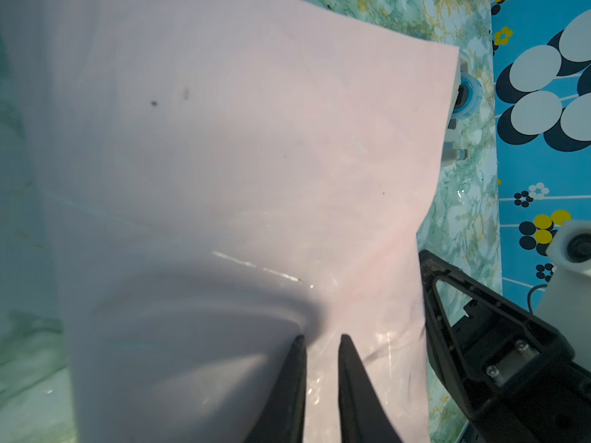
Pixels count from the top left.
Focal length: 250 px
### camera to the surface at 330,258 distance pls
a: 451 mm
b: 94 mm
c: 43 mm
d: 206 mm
b: 94 mm

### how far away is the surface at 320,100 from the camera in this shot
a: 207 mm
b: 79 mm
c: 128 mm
b: 79 mm

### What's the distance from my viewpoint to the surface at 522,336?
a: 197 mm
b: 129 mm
b: 129 mm

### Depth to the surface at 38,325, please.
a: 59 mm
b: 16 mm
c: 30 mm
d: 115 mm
d: 115 mm

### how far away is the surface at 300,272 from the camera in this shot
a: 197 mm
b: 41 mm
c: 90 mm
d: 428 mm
c: 90 mm

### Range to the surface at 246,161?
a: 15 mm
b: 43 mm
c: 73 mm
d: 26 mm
c: 73 mm

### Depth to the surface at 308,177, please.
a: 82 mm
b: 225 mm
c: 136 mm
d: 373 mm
a: 82 mm

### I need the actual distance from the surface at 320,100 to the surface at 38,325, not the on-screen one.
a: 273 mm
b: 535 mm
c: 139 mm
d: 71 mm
c: 139 mm

